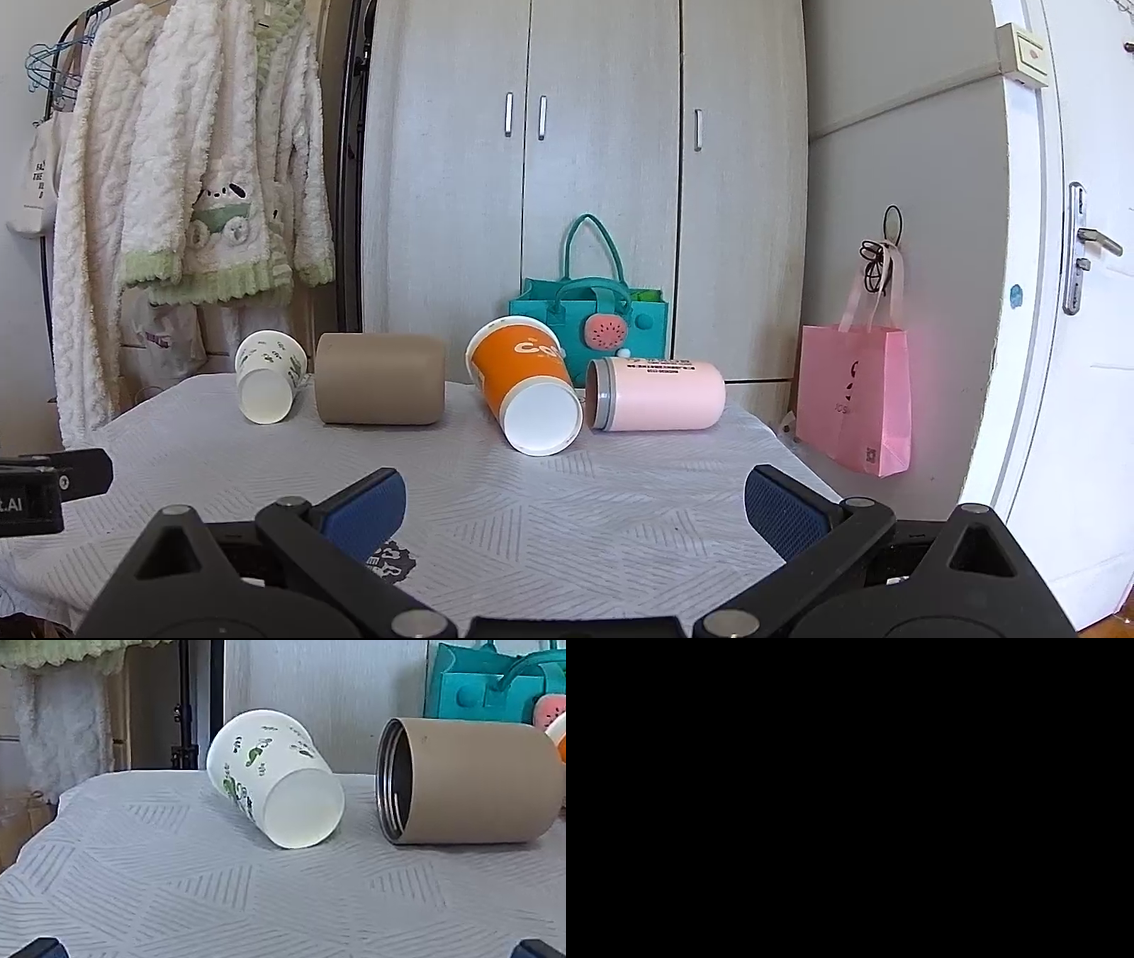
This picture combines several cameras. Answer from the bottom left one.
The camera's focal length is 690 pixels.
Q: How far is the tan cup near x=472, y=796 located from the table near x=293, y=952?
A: 151 millimetres.
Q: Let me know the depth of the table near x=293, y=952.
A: 286 millimetres.
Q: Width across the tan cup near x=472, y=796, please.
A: 73 millimetres.
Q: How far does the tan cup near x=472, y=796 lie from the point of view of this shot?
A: 376 millimetres.
